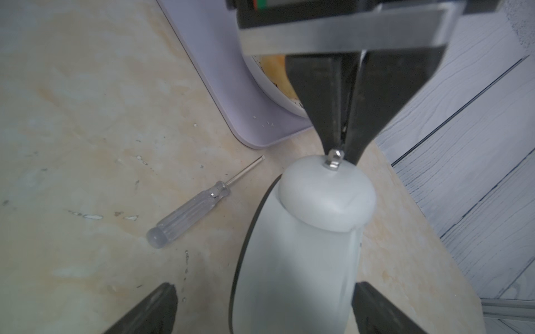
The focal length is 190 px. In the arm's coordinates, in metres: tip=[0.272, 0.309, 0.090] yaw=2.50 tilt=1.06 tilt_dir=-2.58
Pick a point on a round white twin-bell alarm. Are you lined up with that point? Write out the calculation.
Round white twin-bell alarm: at (295, 254)
Spot straight below the gripper: (266, 284)
Error right in the image: about 0.002 m
Error up in the image: about 0.011 m
Image right, in the arm's axes = (cos(yaw), sin(yaw)) = (cos(2.50), sin(2.50)) = (-0.801, 0.598)
Image up, in the arm's axes = (-sin(yaw), cos(yaw)) = (-0.598, -0.801)
Move = error right * image right + error up * image up = 0.002 * (-0.801, 0.598) + 0.011 * (-0.598, -0.801) = (-0.008, -0.008) m
Goal = tip + move = (0.272, 0.309) + (-0.008, -0.008) = (0.264, 0.301) m
Length of the move = sqrt((-0.008)^2 + (-0.008)^2) = 0.011 m
Lined up (within 0.02 m)? 0.011 < 0.02, so yes
